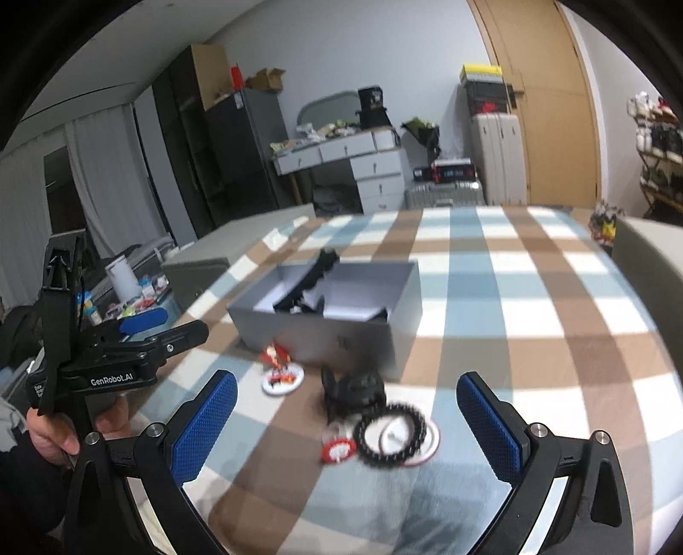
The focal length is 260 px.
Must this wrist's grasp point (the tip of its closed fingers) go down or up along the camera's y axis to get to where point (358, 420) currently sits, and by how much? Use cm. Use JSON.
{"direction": "down", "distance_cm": 5.5}

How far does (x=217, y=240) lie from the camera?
698 mm

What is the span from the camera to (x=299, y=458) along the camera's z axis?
165 mm

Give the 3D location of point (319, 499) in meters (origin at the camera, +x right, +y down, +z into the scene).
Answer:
(-0.019, 0.133, 0.135)

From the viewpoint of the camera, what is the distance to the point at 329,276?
0.986ft

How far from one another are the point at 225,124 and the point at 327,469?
2.395 meters

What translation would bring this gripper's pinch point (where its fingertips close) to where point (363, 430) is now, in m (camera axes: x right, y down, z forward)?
(0.010, 0.060, 0.043)

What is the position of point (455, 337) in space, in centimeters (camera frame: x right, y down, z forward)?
(10.2, 3.9, 23.4)

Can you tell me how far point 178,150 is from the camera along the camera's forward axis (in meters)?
2.017

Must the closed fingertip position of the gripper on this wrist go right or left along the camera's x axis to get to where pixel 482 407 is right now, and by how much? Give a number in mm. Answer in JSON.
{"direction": "right", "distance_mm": 48}

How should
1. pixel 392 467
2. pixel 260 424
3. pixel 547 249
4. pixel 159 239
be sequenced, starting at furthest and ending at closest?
pixel 159 239
pixel 547 249
pixel 260 424
pixel 392 467

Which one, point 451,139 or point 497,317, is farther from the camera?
point 451,139

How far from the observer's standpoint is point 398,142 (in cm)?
163.8

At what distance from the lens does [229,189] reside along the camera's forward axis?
204.4cm

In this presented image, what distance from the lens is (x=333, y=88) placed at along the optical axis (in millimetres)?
1704

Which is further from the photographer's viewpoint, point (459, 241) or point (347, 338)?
point (459, 241)

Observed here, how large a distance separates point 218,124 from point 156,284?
162.0 cm

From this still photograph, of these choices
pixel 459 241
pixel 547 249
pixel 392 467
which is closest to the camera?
pixel 392 467

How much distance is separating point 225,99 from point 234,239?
1855 millimetres

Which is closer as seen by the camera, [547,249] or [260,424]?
[260,424]

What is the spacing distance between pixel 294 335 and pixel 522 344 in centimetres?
21.0

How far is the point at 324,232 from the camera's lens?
62.2cm

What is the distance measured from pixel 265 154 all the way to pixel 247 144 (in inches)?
7.09

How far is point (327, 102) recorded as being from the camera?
5.719ft

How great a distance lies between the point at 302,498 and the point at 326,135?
2036mm

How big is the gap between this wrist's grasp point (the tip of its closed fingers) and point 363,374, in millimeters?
61

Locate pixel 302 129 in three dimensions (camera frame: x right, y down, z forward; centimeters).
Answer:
(-34.8, -127.0, 168.4)
